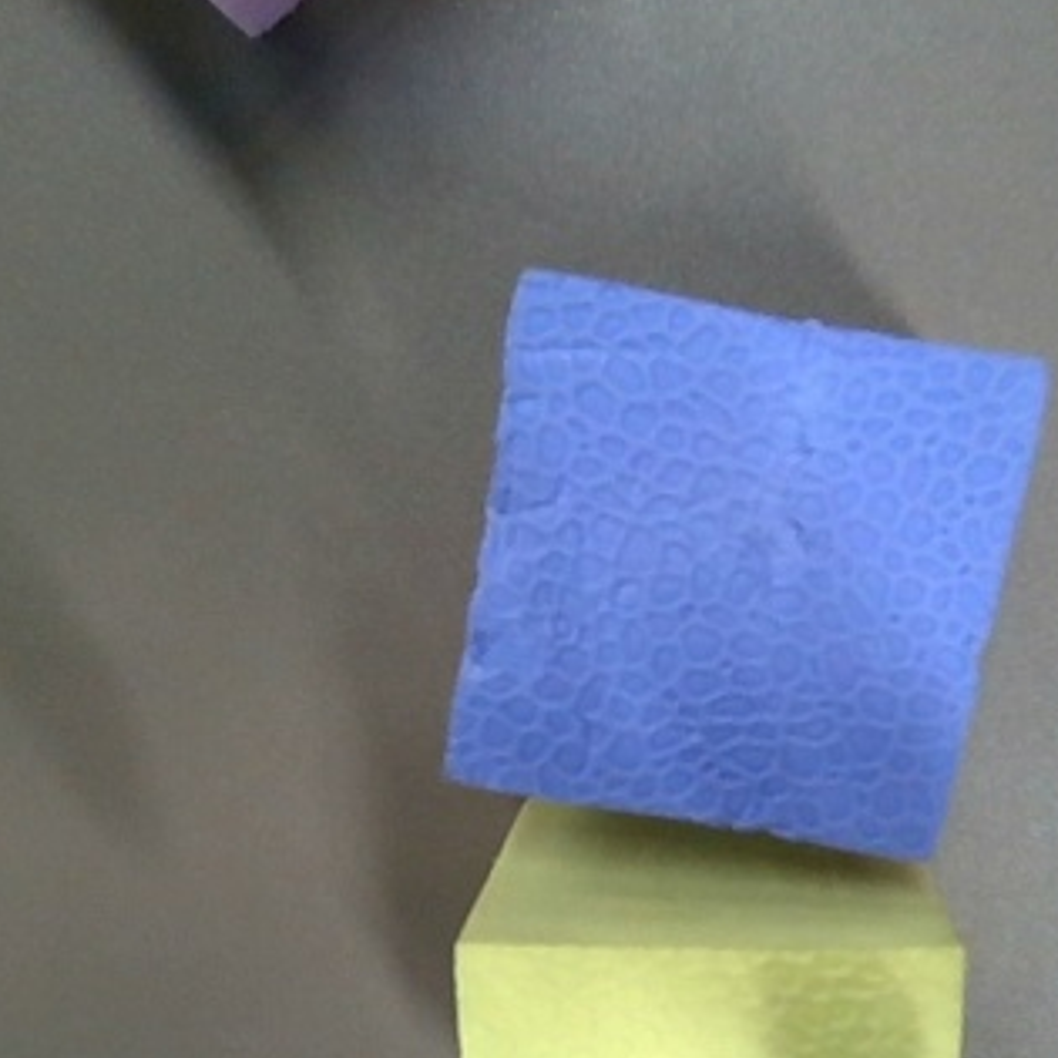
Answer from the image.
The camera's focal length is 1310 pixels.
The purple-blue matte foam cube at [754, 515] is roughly 2.2 inches across.
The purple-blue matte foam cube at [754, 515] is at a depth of 5.6 inches.
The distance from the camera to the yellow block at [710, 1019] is 6.0 inches.
